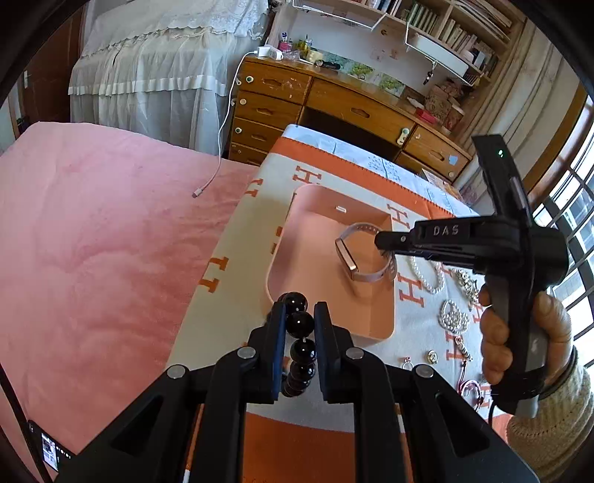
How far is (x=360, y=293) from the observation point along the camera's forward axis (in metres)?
0.260

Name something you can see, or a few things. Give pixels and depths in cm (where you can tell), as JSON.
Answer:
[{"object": "pink bedspread", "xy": [93, 242]}, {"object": "watch", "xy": [347, 258], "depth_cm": 24.9}, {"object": "open pink box", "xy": [286, 230]}]

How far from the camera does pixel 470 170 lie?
82.9 cm

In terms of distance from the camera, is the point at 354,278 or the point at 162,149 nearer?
the point at 354,278

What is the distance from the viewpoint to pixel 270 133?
1.039 m

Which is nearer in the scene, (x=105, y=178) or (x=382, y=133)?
(x=105, y=178)

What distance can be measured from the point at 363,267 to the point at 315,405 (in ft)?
0.576

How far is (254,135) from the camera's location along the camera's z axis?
3.498ft

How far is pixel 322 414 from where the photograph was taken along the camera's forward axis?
0.569 feet

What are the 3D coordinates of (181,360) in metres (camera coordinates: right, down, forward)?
(-0.104, 0.098, 0.171)

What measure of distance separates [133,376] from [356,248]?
0.373 metres

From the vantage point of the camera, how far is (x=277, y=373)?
72mm

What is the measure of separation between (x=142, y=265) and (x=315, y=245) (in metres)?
0.299

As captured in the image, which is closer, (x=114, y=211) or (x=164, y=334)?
(x=164, y=334)

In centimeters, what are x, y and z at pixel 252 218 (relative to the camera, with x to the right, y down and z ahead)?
(-5.5, -4.3, 28.4)

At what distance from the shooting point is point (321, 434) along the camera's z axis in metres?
0.161

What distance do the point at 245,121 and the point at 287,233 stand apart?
100.3 centimetres

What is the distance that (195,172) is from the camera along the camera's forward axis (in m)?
0.489
